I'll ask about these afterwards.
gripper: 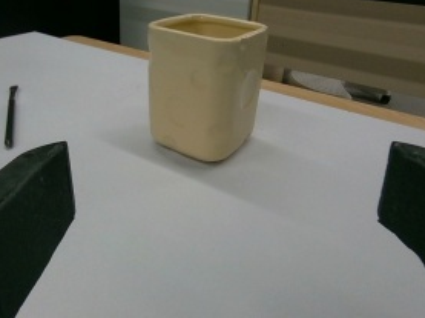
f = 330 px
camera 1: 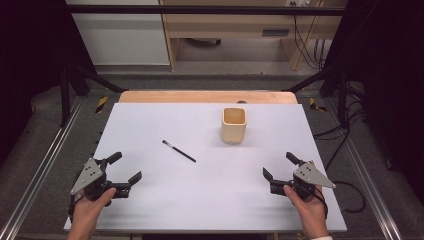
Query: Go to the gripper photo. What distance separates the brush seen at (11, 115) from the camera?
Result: approx. 34.3 cm
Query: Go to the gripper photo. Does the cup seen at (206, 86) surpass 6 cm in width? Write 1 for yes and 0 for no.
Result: 1
